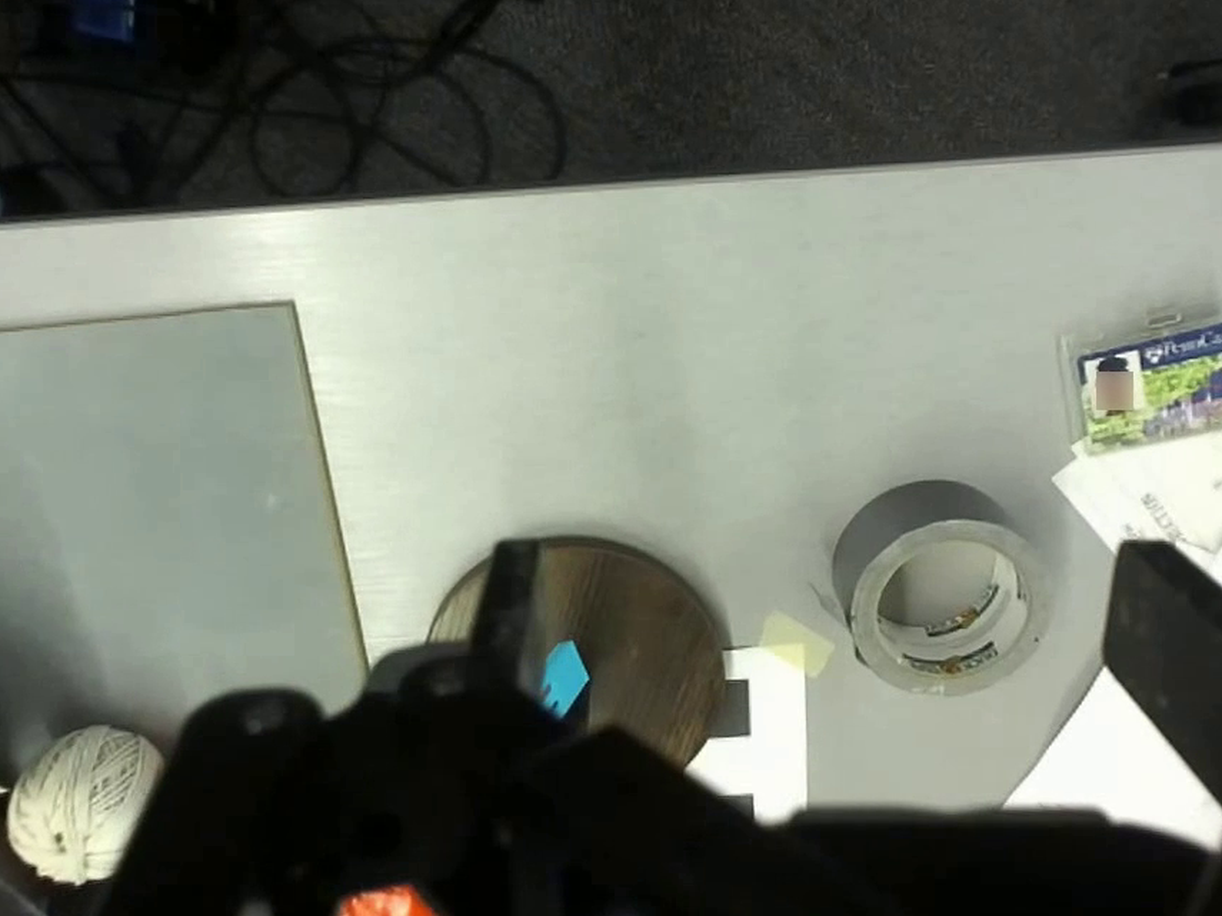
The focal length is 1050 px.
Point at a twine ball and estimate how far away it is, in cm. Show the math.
Pixel: (83, 786)
Endpoints: (42, 875), (112, 728)
Size in pixels = sqrt((112 - 42)^2 + (875 - 728)^2) = 163 px
Actual size ≈ 8.2 cm
Depth = focal length * actual size / size in pixels = 1050 * 8.2 / 163 = 52.8 cm
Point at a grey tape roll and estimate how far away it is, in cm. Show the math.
Pixel: (935, 569)
Endpoints: (888, 492), (988, 685)
Size in pixels = sqrt((988 - 888)^2 + (685 - 492)^2) = 217 px
Actual size ≈ 11.1 cm
Depth = focal length * actual size / size in pixels = 1050 * 11.1 / 217 = 53.7 cm
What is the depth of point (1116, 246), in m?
0.505
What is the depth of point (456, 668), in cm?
11.7
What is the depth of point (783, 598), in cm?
57.3
